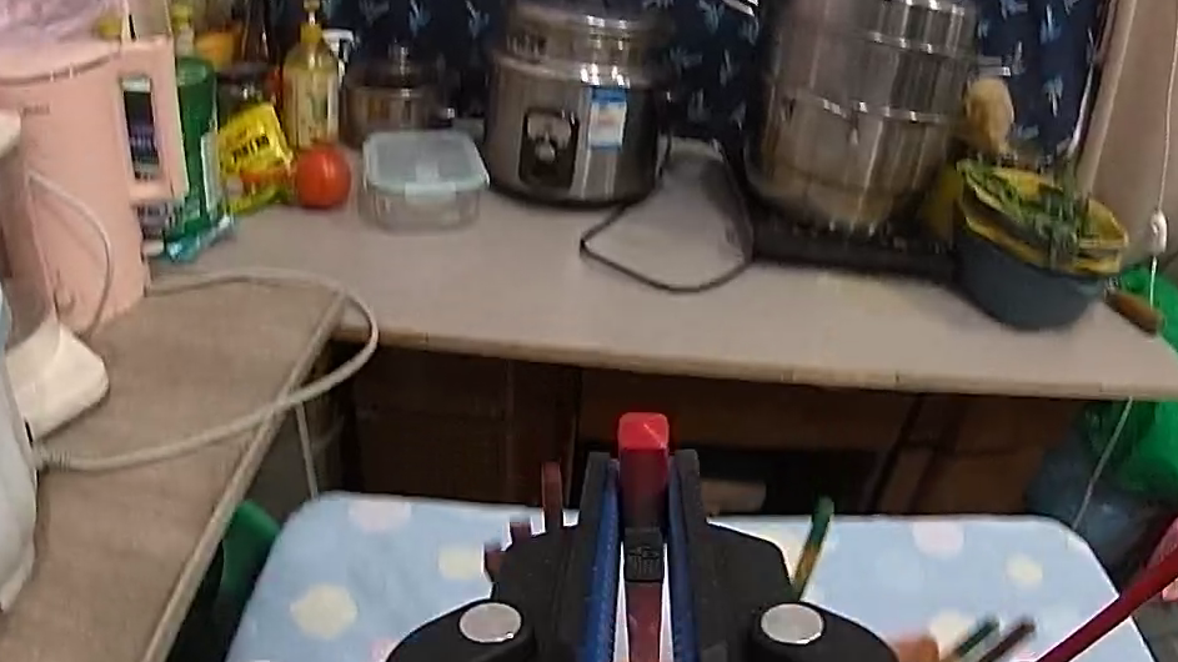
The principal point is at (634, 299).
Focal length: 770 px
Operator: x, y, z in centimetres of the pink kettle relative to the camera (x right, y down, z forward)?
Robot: (-48.2, -7.4, 54.3)
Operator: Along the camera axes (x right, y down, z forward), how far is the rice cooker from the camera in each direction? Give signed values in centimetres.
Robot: (-8.0, -19.6, 92.8)
